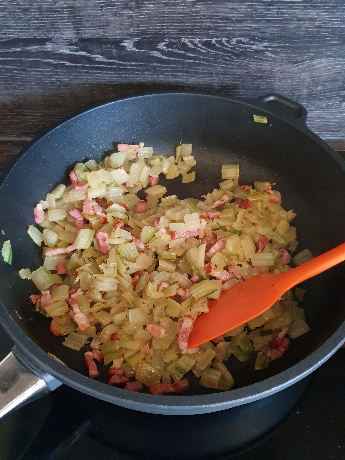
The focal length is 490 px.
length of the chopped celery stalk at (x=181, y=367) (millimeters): 25
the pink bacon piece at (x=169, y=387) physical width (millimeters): 8
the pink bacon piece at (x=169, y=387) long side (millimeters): 34
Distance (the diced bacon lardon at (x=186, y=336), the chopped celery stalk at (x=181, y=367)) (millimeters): 27
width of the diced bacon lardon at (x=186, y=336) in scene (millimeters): 9
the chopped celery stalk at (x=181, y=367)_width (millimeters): 13
